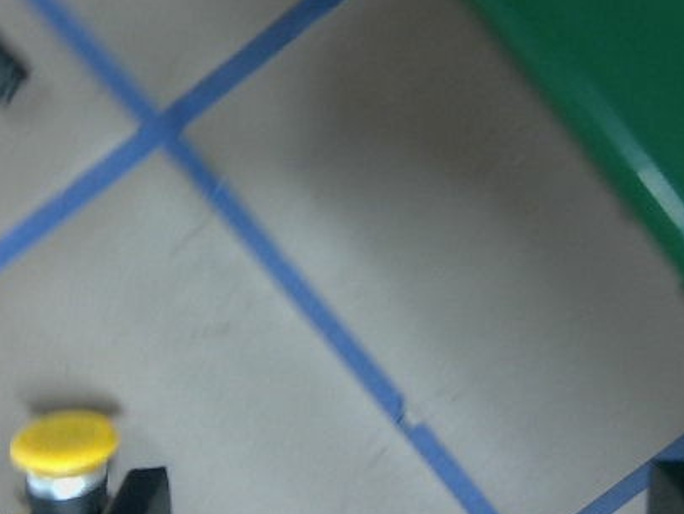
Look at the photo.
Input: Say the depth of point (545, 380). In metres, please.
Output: It's roughly 0.332 metres from the lens.
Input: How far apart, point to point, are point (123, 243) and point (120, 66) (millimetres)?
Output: Just about 70 millimetres.
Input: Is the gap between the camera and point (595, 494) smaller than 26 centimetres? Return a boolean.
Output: false
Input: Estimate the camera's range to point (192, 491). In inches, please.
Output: Roughly 13.1 inches from the viewpoint.
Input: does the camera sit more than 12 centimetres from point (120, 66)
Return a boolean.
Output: true
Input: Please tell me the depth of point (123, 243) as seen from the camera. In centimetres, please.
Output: 31.2 centimetres, roughly.
